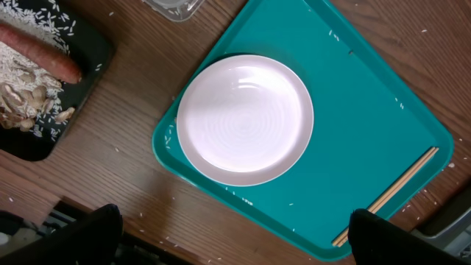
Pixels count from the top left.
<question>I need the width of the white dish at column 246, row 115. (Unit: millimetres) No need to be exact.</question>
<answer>~191 millimetres.</answer>
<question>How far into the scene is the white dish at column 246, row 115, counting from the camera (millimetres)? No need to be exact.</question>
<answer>~337 millimetres.</answer>
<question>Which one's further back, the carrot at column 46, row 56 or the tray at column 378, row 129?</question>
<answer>The tray.</answer>
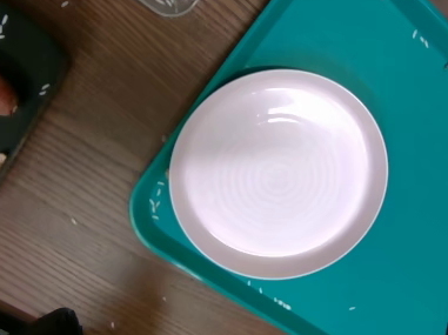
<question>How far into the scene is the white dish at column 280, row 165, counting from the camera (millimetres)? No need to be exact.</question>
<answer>~336 millimetres.</answer>
